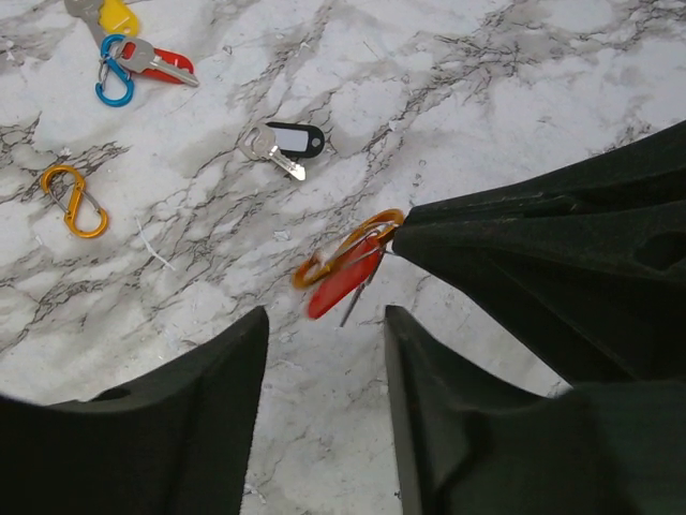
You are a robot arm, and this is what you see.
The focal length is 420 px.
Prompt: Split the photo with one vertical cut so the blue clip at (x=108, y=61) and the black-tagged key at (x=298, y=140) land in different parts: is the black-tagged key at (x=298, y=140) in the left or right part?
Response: Right

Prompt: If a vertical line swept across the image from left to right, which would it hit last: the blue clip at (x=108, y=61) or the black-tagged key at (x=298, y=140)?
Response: The black-tagged key

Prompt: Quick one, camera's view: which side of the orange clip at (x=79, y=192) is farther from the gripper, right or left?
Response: Left

